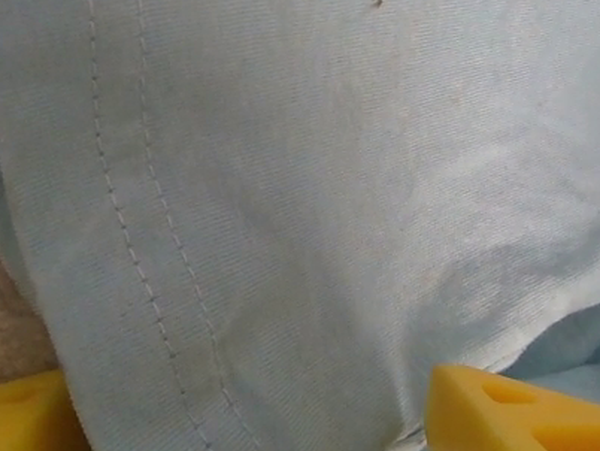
Measured from the camera, is point <427, 363> farther than point <250, 124>?

yes

In this picture, how far from the camera is point <90, 182> in centimeters? Number only.

7.7

camera to point <29, 317> distance pls
Report lengths in centimeters. Number only.

8.4

Tell me the distance between the camera and point <194, 357>. Report lengths in centimeters. Number only.

8.5

Report the depth value at point <370, 226>. Report lengths in centimeters. Number only.

10.8

I need to know if point <560, 6> is closer than 20 cm to the camera.

yes

